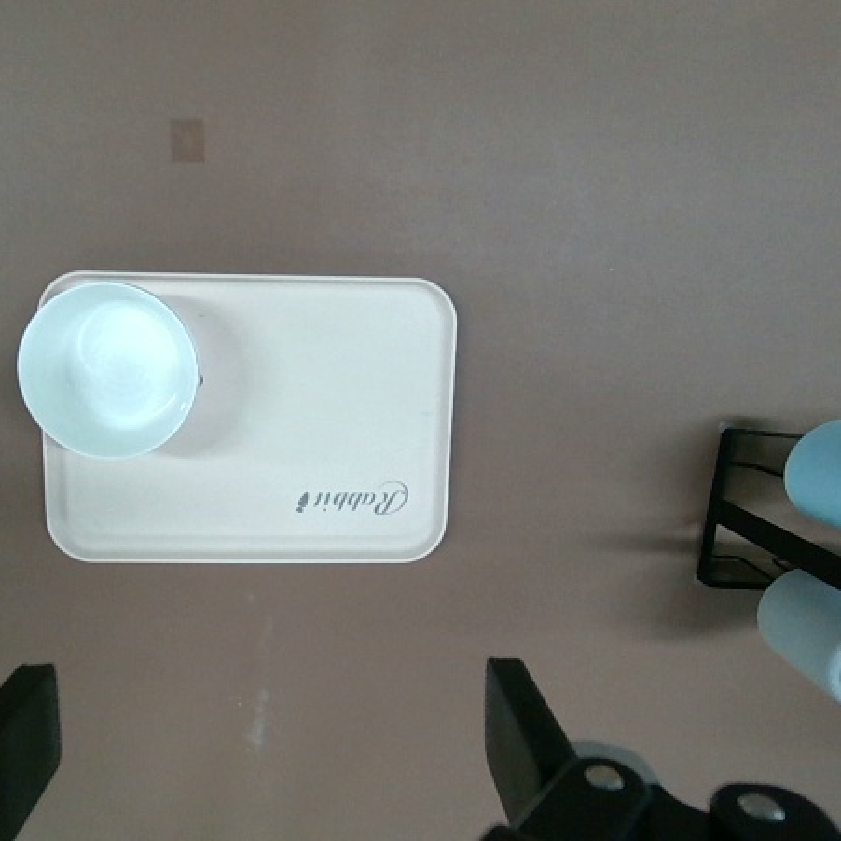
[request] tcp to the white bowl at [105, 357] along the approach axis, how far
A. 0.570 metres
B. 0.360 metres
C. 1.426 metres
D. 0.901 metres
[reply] B.
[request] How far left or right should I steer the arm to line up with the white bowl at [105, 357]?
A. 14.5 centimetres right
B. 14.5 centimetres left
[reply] B.
